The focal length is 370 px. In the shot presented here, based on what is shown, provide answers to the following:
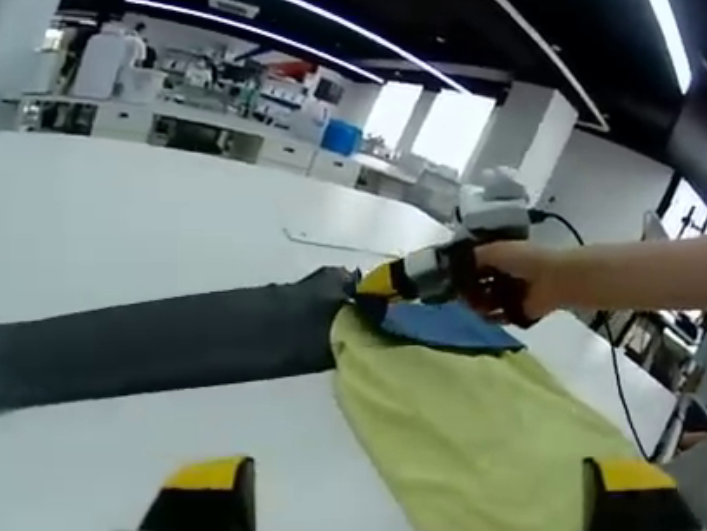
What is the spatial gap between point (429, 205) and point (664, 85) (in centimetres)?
282.6

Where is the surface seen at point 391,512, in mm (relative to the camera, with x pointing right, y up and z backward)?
(19, -158, -195)

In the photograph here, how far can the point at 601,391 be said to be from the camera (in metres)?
0.47

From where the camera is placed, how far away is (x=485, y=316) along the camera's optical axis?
35.4 cm

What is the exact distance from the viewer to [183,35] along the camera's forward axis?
511.0 centimetres

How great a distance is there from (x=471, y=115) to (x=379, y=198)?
4.96 m

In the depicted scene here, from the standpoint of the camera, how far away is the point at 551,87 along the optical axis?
398.7 cm

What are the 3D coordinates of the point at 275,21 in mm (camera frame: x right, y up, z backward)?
(-1634, 4513, -5577)

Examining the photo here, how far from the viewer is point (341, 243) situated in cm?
67.7

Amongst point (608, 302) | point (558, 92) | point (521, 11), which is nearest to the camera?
point (608, 302)

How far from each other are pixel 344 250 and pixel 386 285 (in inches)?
11.52

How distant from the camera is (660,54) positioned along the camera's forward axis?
6.374 feet

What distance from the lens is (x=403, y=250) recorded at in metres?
0.79

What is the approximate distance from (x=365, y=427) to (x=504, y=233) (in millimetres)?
217

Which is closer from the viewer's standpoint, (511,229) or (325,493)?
(325,493)

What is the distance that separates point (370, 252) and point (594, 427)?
1.613 ft

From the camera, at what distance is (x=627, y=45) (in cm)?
220.5

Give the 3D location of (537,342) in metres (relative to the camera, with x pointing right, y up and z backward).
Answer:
(0.321, -0.133, -0.573)

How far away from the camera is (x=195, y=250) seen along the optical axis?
0.44 m

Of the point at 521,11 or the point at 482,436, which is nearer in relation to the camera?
the point at 482,436

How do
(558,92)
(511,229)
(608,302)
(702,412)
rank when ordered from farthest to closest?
(558,92) → (702,412) → (511,229) → (608,302)

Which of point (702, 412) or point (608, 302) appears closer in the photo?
point (608, 302)

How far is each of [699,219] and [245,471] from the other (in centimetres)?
231.3
